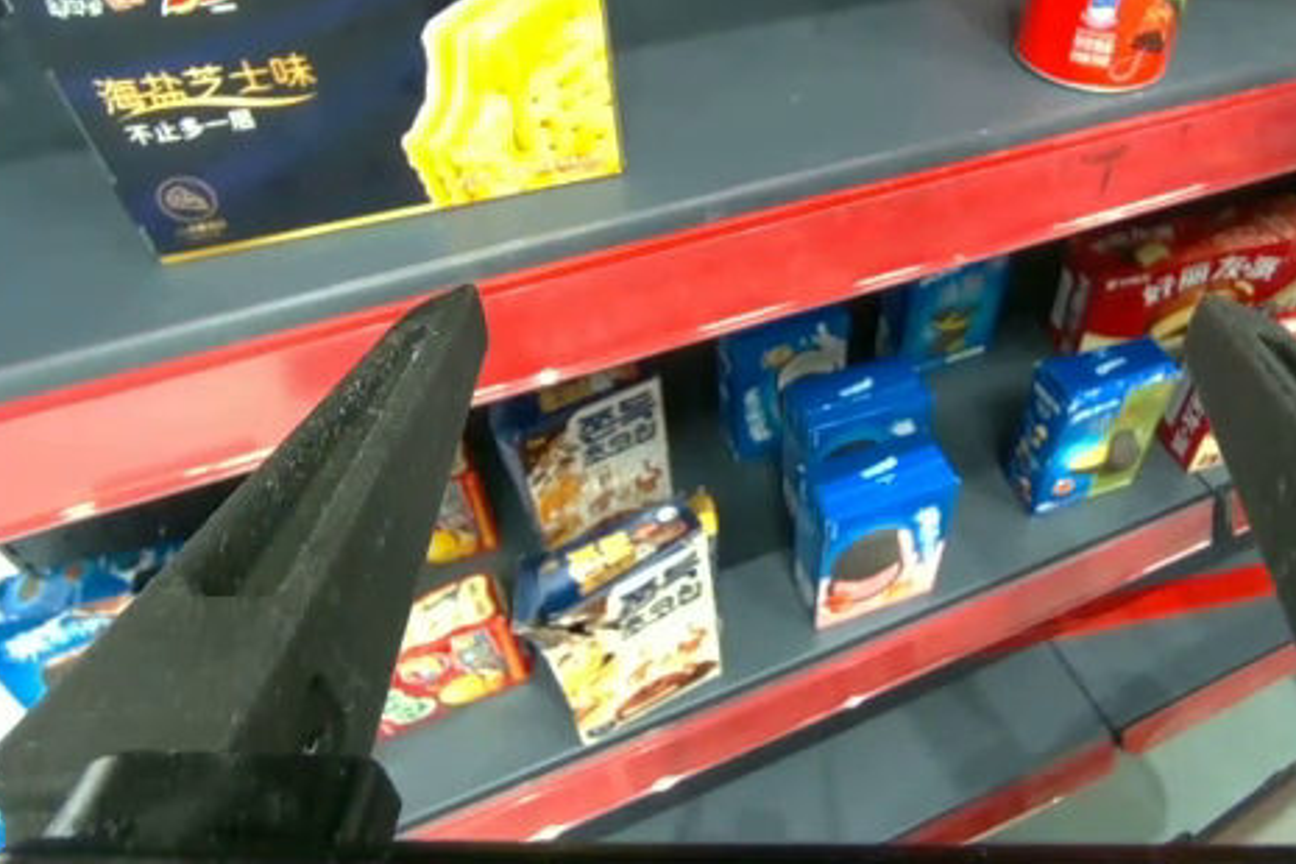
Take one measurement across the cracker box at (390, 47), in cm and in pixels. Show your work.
Real size ≈ 15.3 cm
Endpoints: (60, 83), (603, 24)
Size in pixels = √((603 − 60)² + (83 − 24)²) = 546 px
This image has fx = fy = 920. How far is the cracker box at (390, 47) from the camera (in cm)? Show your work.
Depth = focal length × real size ÷ size in pixels = 920 × 15.3 ÷ 546 = 25.8 cm
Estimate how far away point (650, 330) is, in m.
0.318
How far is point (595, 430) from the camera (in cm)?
60.7
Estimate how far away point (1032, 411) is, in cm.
68.4
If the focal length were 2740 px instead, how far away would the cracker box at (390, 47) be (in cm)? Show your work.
Depth = focal length × real size ÷ size in pixels = 2740 × 15.3 ÷ 546 = 76.8 cm
